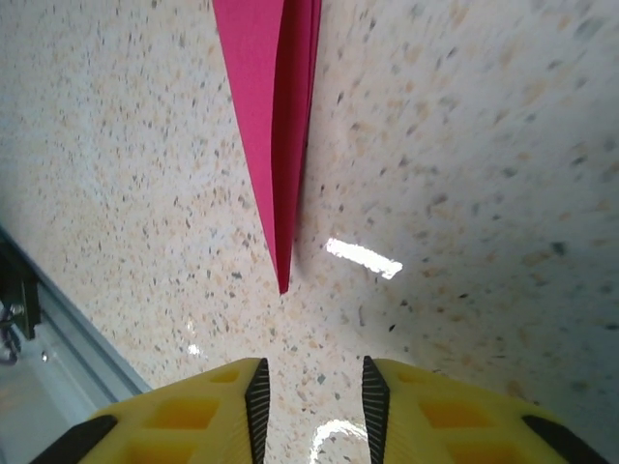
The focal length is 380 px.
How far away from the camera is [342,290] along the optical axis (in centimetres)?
11.1

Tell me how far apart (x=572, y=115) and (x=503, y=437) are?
5.8cm

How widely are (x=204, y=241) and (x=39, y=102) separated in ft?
0.616

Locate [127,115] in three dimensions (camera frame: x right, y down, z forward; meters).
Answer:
(-0.086, -0.056, 0.175)

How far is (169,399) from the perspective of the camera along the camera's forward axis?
69 mm

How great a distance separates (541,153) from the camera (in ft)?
0.242

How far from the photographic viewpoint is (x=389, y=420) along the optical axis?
2.64 inches

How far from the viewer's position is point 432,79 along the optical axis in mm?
85

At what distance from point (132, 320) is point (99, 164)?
87 mm

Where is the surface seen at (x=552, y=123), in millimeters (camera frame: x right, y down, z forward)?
(46, -22, 72)

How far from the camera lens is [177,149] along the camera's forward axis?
153mm

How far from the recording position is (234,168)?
0.133 m

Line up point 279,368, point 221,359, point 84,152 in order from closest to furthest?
point 279,368
point 221,359
point 84,152

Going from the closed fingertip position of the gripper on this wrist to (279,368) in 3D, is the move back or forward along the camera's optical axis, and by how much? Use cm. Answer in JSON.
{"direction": "forward", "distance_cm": 4.3}

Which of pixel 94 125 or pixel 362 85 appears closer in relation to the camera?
pixel 362 85

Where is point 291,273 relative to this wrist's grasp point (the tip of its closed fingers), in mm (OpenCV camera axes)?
(-8, -22, 31)

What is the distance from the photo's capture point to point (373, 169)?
98 mm

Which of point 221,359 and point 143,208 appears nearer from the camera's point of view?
point 221,359

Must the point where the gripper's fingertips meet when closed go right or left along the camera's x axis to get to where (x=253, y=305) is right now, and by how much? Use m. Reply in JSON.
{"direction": "left", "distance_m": 0.022}

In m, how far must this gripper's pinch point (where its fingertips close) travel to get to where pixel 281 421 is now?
0.060

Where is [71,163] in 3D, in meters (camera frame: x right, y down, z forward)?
(-0.146, -0.044, 0.228)

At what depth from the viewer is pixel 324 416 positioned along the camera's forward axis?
12.5 cm

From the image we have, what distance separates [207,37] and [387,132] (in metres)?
0.079

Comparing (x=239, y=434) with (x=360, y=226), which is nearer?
(x=239, y=434)

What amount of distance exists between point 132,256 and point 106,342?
0.083 meters

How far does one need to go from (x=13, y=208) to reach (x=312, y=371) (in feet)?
1.124

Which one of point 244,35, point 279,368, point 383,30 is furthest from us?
point 279,368
